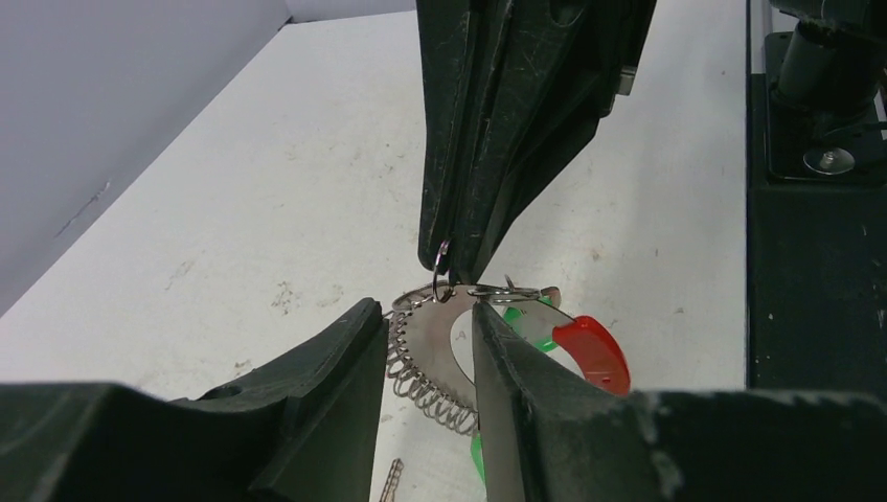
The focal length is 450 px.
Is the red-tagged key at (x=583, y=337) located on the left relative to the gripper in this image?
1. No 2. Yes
1.

